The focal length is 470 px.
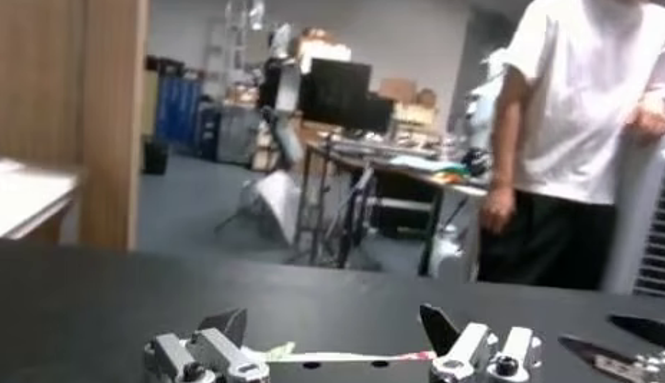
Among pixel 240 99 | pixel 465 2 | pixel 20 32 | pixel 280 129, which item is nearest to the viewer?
pixel 20 32

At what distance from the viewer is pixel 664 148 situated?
1290 millimetres

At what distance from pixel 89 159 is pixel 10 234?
582 millimetres

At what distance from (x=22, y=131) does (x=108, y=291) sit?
40.92 inches

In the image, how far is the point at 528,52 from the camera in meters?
1.278

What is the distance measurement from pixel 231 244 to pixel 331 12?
5579 millimetres

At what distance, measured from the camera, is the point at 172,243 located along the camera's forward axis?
10.056 ft

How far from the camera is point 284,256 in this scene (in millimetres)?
3147

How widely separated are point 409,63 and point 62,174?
7254 millimetres

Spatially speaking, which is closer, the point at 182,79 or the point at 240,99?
the point at 240,99

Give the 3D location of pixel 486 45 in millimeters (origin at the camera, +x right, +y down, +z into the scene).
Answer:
(2448, -2323, 7651)

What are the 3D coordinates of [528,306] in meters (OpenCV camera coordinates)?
(0.282, 0.166, 0.684)

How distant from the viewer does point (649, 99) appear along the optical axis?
1334 millimetres

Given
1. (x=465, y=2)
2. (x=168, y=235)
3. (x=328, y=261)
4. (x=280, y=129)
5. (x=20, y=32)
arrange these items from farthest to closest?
(x=465, y=2) → (x=280, y=129) → (x=168, y=235) → (x=328, y=261) → (x=20, y=32)

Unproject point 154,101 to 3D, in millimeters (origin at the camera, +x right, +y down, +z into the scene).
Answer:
(-2947, -1482, 7704)

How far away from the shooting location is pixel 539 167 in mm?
1302

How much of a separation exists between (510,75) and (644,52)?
1.123 feet

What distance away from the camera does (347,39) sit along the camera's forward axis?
775.9 cm

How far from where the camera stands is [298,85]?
3175 millimetres

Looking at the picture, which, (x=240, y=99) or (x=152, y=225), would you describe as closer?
(x=152, y=225)

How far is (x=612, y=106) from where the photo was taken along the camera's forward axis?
50.81 inches

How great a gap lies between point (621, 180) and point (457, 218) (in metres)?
2.338

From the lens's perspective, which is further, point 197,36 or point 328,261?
point 197,36
